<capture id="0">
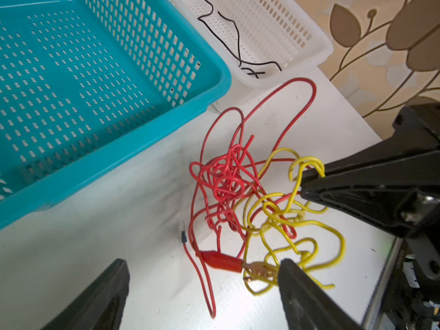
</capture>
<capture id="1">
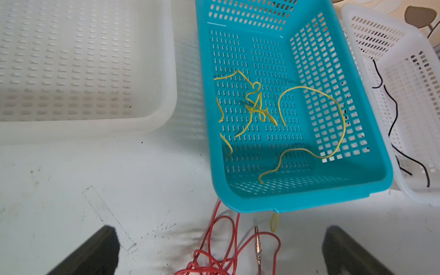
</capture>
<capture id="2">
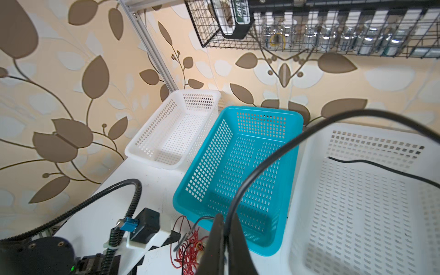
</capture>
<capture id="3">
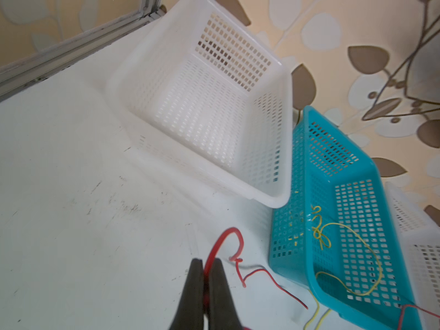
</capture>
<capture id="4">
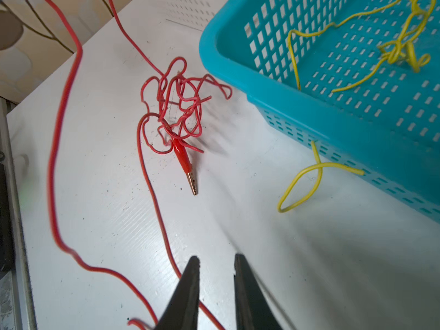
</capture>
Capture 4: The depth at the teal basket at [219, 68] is 116 mm.
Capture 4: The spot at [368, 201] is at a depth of 160 mm.
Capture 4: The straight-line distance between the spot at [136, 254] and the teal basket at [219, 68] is 195 mm.
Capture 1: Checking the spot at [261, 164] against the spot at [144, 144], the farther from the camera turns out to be the spot at [261, 164].
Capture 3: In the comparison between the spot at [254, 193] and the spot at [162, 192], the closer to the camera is the spot at [254, 193].
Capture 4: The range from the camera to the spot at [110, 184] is 246 mm.
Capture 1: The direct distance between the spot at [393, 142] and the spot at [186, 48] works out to 480 mm.
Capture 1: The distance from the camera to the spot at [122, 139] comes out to 284 mm.
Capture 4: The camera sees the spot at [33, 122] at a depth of 352 mm.
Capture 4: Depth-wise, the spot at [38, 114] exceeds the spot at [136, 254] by 155 mm.
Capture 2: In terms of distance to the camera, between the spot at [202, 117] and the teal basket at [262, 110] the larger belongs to the spot at [202, 117].
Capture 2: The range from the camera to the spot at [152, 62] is 745 mm.
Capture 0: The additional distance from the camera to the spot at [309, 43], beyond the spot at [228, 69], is 151 mm.
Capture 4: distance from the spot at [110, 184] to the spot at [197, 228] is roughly 140 mm
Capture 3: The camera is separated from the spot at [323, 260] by 409 mm.
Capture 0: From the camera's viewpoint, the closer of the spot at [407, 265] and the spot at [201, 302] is the spot at [201, 302].
